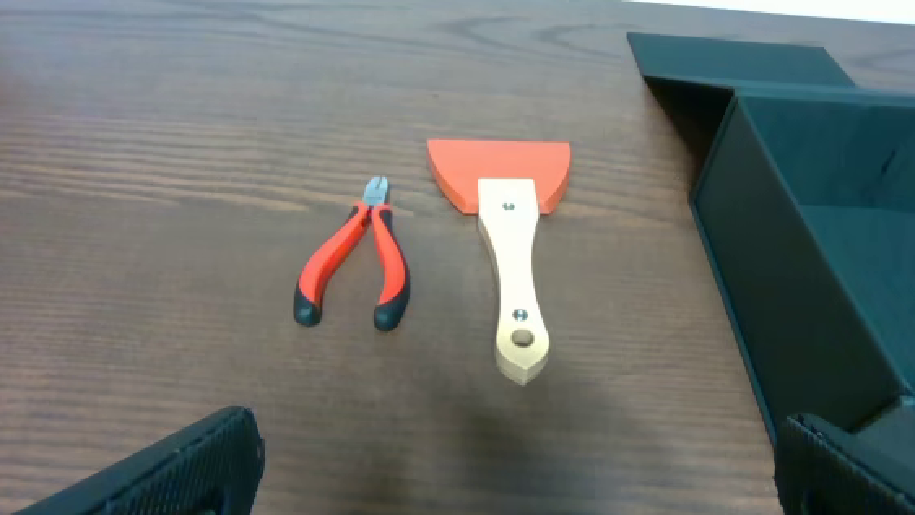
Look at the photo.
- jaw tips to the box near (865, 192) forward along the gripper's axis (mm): 251
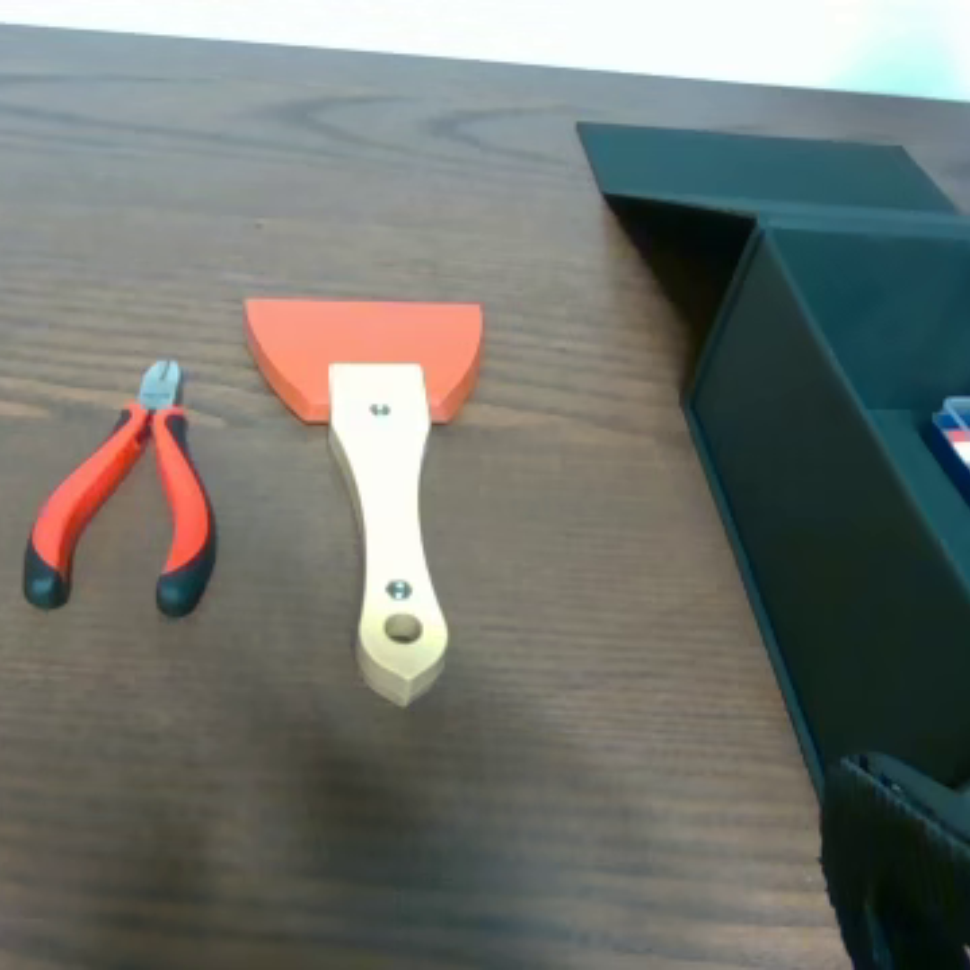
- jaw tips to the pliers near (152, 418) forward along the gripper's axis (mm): 208
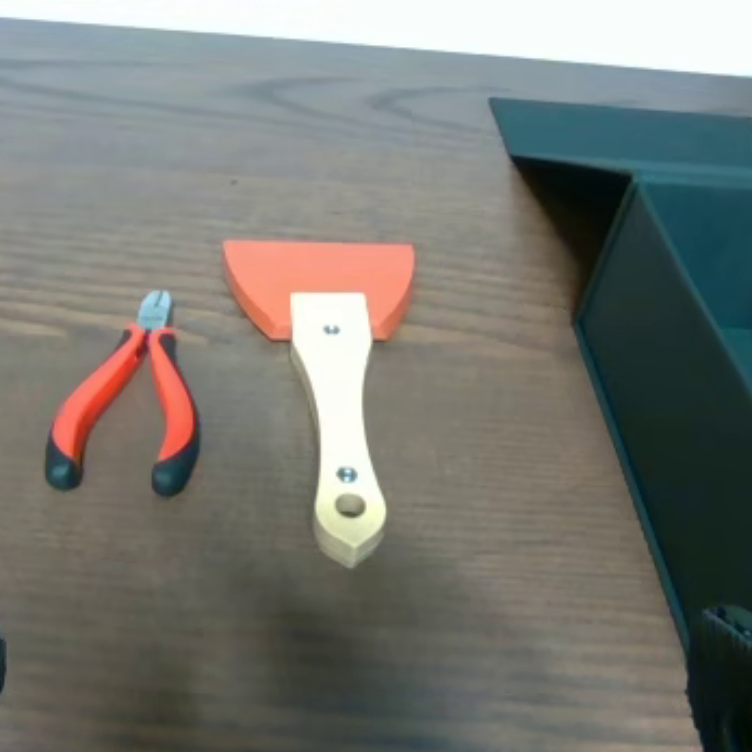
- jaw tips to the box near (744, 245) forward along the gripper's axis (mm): 236
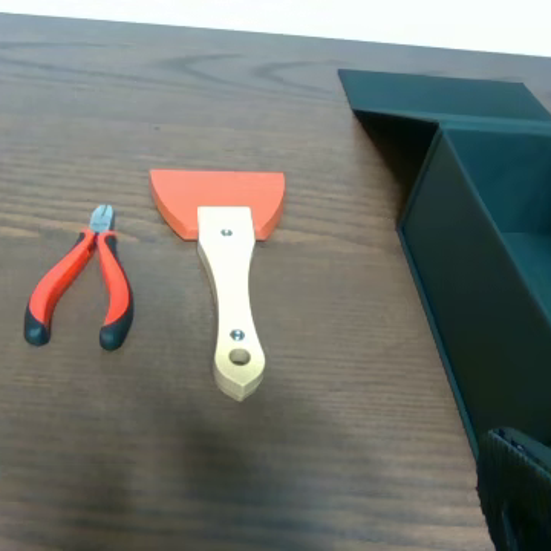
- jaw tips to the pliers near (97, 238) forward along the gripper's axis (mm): 209
